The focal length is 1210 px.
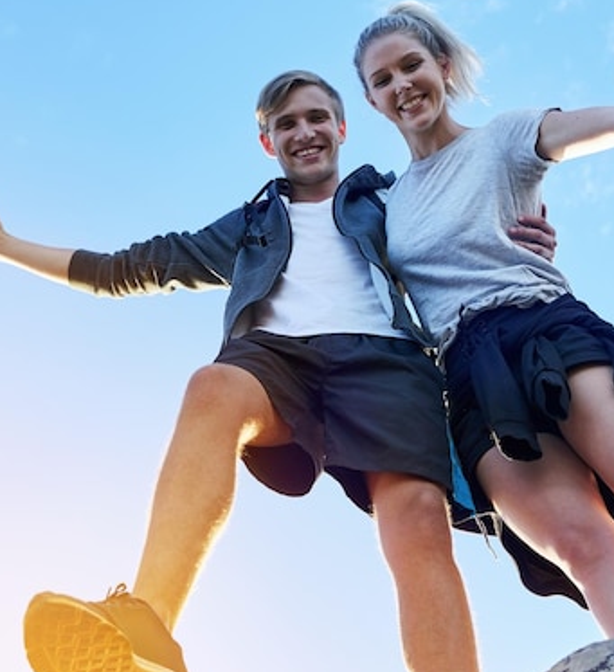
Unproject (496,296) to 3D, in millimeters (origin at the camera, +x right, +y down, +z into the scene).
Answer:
(660, -139, 4201)

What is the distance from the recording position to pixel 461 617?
12.1 feet

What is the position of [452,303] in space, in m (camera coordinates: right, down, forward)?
(0.53, -0.12, 4.37)

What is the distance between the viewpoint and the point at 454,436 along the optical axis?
4147 millimetres

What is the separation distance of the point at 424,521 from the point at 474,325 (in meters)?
0.74

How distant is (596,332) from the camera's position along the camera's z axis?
12.9ft

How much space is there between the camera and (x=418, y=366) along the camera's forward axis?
4.33 m

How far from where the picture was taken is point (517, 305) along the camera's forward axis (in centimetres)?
415

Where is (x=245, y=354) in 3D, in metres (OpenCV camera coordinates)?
(-0.21, 0.06, 4.18)

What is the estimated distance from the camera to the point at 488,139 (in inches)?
183

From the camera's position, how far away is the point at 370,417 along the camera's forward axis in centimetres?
411

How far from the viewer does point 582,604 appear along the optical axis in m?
3.87

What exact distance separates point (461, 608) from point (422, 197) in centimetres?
174

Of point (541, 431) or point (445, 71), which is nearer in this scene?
point (541, 431)

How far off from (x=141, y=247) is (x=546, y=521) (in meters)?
2.38

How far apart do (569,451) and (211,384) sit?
117 cm

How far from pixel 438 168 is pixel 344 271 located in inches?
21.6

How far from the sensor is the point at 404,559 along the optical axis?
150 inches

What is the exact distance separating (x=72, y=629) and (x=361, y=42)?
112 inches

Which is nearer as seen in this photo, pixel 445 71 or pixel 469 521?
pixel 469 521
